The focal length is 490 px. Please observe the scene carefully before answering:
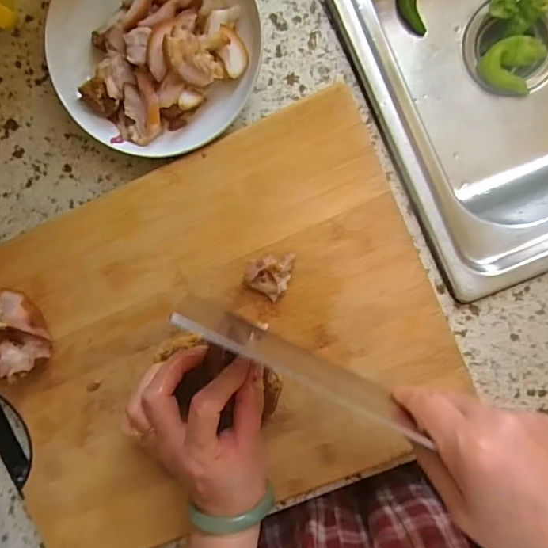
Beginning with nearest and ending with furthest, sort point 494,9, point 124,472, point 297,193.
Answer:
point 297,193 → point 124,472 → point 494,9

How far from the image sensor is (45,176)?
0.424 meters

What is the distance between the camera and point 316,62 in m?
0.395

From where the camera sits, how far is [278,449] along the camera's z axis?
16.29 inches

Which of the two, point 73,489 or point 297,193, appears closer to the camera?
point 297,193

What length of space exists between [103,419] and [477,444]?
30.4 cm

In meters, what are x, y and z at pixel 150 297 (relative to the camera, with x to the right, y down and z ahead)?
(-0.101, 0.019, 0.404)

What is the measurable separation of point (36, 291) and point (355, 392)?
0.896ft

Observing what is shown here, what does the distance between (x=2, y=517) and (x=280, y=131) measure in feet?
1.429

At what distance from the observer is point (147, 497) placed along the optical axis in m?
0.431

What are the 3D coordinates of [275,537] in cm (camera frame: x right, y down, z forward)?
(0.2, 26.0, 49.0)

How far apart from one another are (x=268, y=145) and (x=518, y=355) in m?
0.268

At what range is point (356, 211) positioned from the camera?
1.260 feet

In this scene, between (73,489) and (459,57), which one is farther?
(459,57)

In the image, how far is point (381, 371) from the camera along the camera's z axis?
39.5 cm

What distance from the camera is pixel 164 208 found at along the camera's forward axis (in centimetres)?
39.1

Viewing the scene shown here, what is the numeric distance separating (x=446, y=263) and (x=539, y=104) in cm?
32.3

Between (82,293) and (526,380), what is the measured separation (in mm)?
376

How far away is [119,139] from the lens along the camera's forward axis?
0.393 metres

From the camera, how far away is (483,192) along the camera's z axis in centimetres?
58.4

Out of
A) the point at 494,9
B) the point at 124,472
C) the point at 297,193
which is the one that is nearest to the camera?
the point at 297,193

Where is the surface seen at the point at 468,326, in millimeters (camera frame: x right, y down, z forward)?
(161, 44, 412)
